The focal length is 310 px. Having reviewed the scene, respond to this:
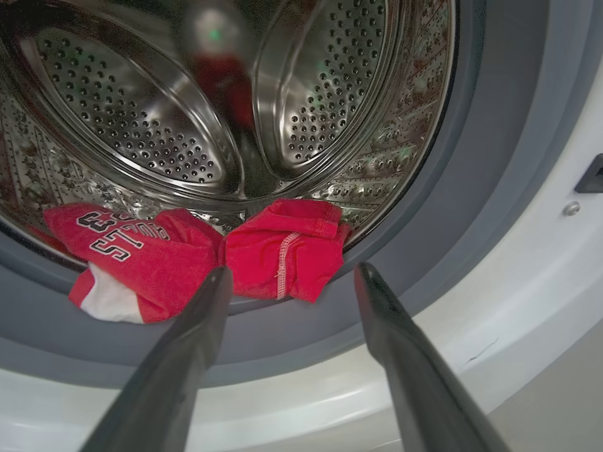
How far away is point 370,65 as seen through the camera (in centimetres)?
39.8

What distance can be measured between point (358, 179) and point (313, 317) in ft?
0.83

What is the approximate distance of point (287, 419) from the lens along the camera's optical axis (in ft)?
0.84

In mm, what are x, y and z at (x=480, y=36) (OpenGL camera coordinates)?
(78, 83, -129)

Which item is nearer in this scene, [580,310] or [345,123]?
[580,310]

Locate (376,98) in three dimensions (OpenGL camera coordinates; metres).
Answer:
(0.106, 0.179, -0.425)

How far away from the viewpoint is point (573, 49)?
97 mm

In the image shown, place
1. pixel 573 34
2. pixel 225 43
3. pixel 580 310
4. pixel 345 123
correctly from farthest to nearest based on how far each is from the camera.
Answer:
pixel 345 123 > pixel 225 43 > pixel 580 310 > pixel 573 34

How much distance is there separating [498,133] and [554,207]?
0.196ft

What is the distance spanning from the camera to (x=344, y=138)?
1.529 feet

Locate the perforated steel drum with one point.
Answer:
(121, 113)

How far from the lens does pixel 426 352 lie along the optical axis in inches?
2.67

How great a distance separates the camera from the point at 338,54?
15.13 inches

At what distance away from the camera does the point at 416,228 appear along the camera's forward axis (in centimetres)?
19.0

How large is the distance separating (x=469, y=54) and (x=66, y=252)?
27.3cm

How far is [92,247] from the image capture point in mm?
206

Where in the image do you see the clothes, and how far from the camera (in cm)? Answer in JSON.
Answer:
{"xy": [203, 250], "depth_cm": 23.1}

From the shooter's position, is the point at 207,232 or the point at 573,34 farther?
the point at 207,232

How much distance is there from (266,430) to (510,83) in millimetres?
291

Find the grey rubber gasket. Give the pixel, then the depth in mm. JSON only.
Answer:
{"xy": [467, 157], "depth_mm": 154}
